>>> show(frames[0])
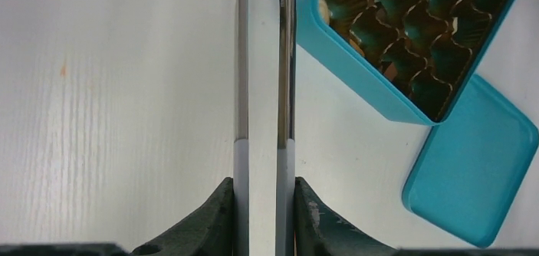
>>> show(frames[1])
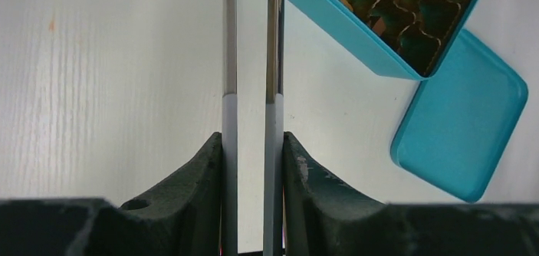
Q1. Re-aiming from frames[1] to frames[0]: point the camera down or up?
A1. Up.

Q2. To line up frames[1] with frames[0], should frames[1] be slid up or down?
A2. Down.

